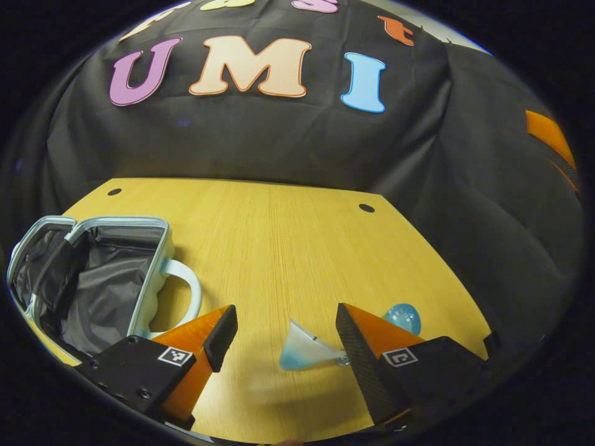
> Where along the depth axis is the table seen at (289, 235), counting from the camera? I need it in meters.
0.419 meters
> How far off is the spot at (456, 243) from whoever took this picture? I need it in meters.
0.634 meters
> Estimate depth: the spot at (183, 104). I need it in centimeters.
41.9 centimeters
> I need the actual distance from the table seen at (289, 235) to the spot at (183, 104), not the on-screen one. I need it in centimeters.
54.3 centimeters
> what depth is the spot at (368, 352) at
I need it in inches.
2.9 inches
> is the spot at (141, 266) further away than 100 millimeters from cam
yes
